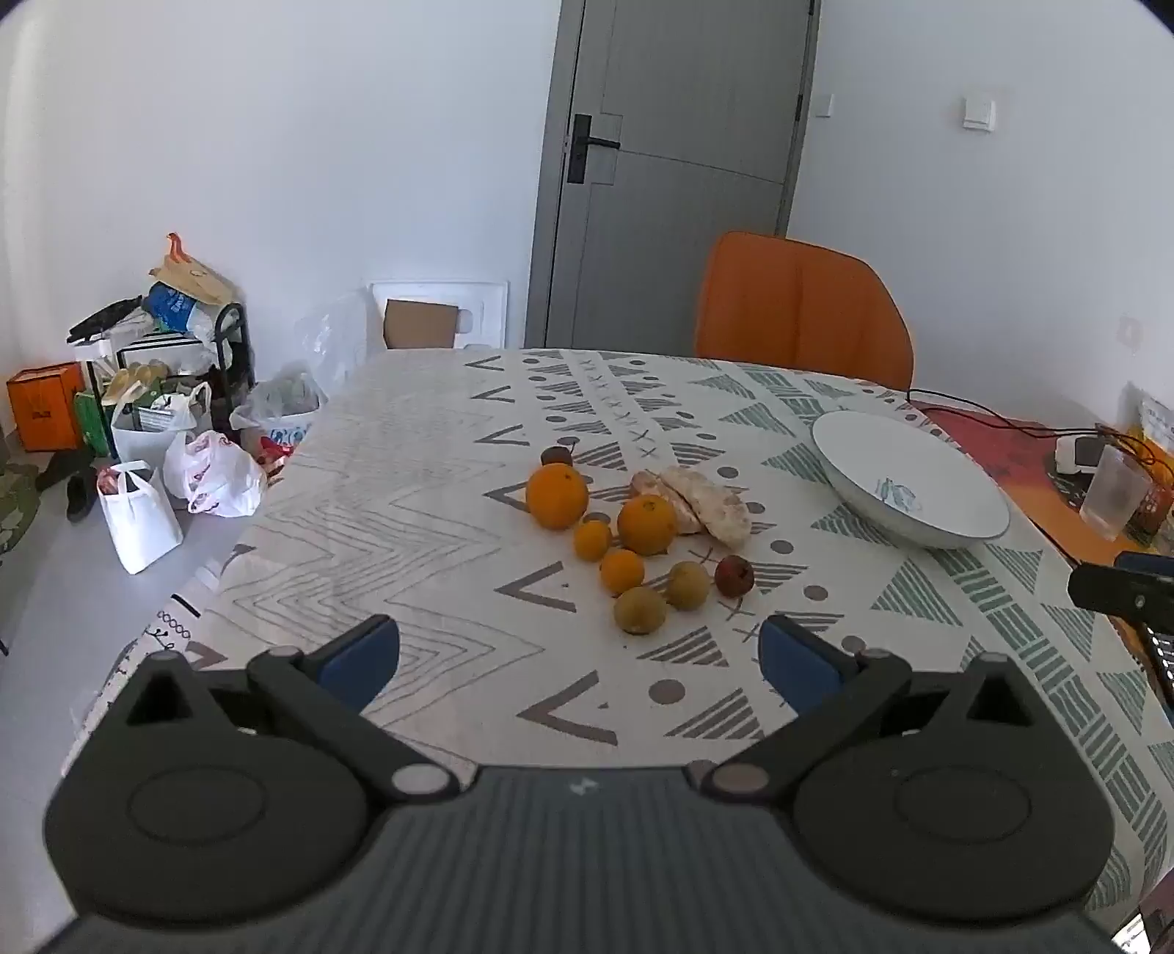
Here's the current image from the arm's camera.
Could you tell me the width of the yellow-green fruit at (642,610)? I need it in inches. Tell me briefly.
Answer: Looks like 1.2 inches.
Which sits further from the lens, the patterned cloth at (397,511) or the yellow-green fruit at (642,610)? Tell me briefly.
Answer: I'd go with the patterned cloth.
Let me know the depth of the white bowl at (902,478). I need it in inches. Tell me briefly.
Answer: Somewhere near 18.4 inches.
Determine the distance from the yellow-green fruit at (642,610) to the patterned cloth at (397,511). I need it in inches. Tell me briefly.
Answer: Somewhere around 6.9 inches.
